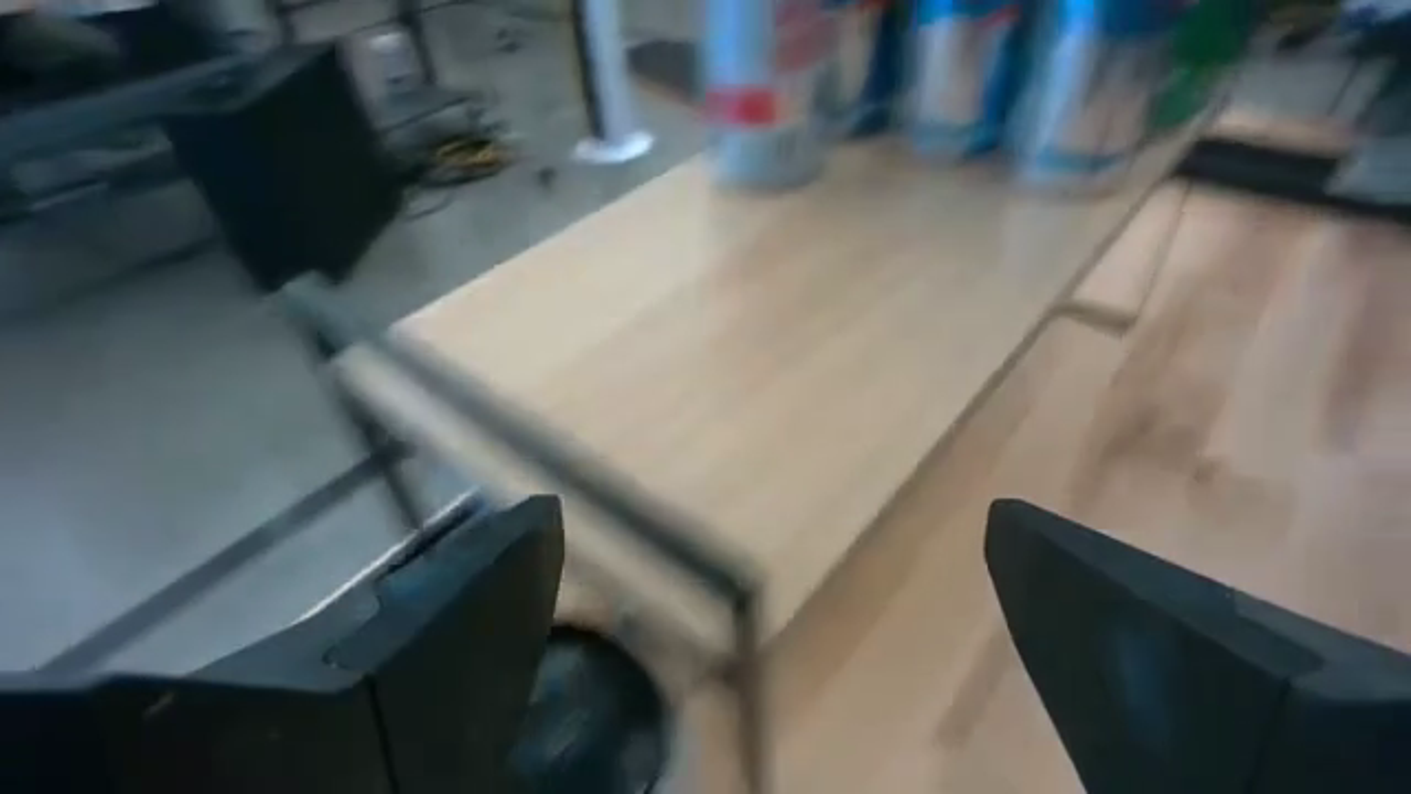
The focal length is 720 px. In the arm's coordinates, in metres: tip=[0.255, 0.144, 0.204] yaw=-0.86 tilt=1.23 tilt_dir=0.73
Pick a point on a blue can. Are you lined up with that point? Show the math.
Blue can: at (1105, 36)
Where the gripper would land if lowered straight down: (781, 735)
Offset right in the image ≈ 0.139 m
Offset up in the image ≈ 0.220 m
Image right, in the arm's axes = (cos(yaw), sin(yaw)) = (cos(-0.86), sin(-0.86)) = (0.652, -0.758)
Image up, in the arm's axes = (-sin(yaw), cos(yaw)) = (0.758, 0.652)
Move = offset right × image right + offset up × image up = 0.139 × (0.652, -0.758) + 0.220 × (0.758, 0.652) = (0.257, 0.038) m
Goal = tip + move = (0.255, 0.144) + (0.257, 0.038) = (0.512, 0.182) m
Distance to move = √(0.257² + 0.038²) = 0.260 m
Lined up (within 0.02 m)? 0.260 ≥ 0.02, so no
